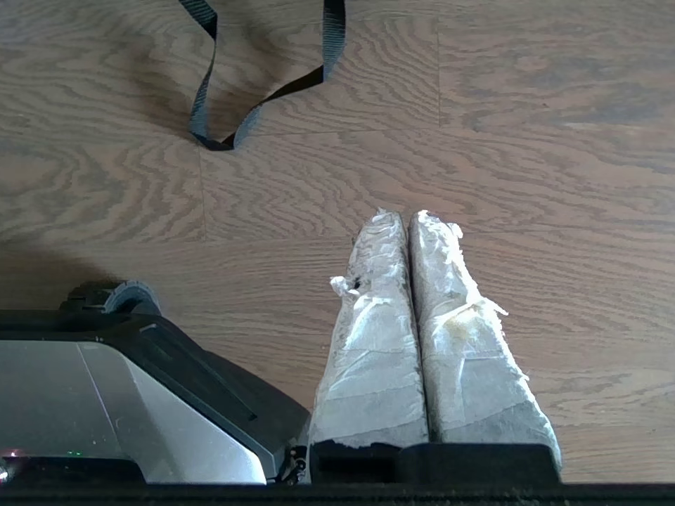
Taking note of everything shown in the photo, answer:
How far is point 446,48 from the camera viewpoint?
0.531m

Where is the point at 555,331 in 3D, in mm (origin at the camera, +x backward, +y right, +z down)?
(-555, 275, 100)

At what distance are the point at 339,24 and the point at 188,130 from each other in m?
0.219

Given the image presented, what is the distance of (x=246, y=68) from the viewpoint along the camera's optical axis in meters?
0.564

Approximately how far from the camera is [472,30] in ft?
1.722

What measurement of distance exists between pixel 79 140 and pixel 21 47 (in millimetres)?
133

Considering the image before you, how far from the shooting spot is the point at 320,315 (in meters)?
0.592

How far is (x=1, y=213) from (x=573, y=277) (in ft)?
2.450

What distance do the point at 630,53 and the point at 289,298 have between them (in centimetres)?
50.5

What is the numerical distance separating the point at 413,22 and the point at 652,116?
303 millimetres

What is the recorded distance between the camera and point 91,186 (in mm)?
608

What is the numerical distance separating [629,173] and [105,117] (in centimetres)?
65.3

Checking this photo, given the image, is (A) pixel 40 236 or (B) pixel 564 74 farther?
(A) pixel 40 236

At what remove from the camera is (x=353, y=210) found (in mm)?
569

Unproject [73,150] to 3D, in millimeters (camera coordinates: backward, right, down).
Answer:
(-604, -339, -131)

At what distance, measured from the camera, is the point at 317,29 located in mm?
547

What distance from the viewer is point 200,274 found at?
23.84 inches

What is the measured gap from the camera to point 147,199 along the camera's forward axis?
1.972 ft

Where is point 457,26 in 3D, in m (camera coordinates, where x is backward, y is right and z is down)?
(-0.526, 0.141, -0.267)
